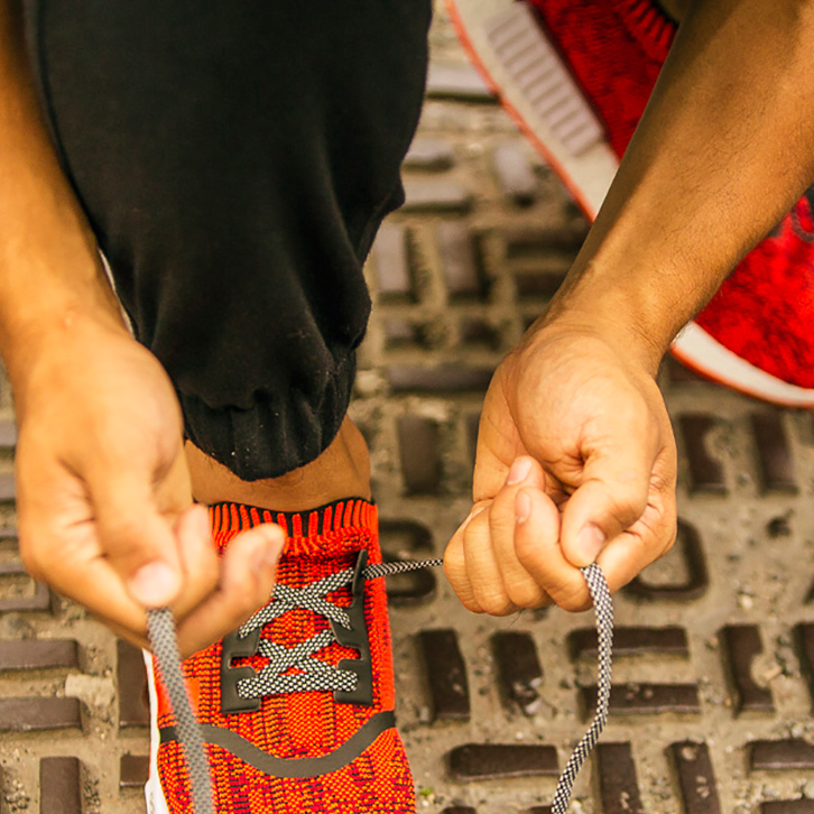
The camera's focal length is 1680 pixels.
Operator: How far away from the viewer does pixel <488, 11> sit? (Unit: millimetres)
Robot: 829 mm
Operator: Distance, the red sneaker at pixel <301, 775> to the ribbed knit ankle cuff at pixel <294, 520>? (Unit: millimetres)
Robot: 99 mm
Operator: the depth at the red sneaker at pixel <301, 775>? (Unit: millimetres)
Robot: 639 mm
Operator: Pixel <47, 120> and the ribbed knit ankle cuff at pixel <294, 520>: which of them is farther from the lens?
Robot: The ribbed knit ankle cuff at pixel <294, 520>
Operator: How far does pixel <709, 183> lie from the point of view of this shot? (Unit: millimetres)
Robot: 609 mm
